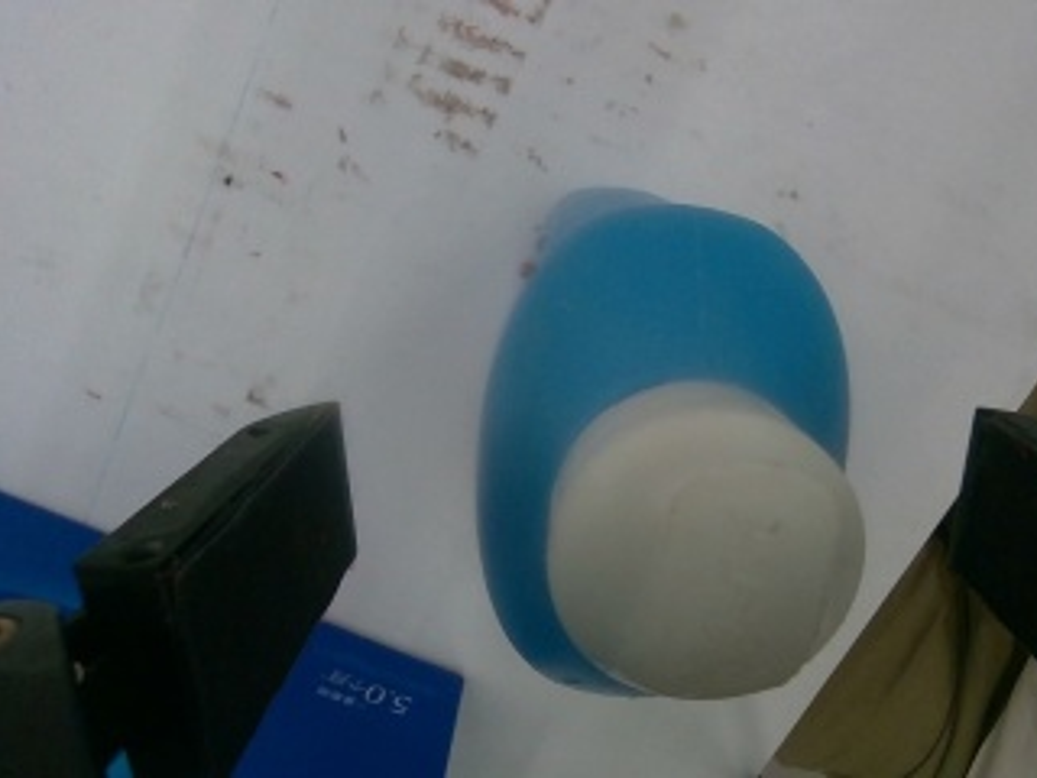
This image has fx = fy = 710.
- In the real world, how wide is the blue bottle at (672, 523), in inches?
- Around 1.9 in.
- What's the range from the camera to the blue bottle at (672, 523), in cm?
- Around 6.2 cm.
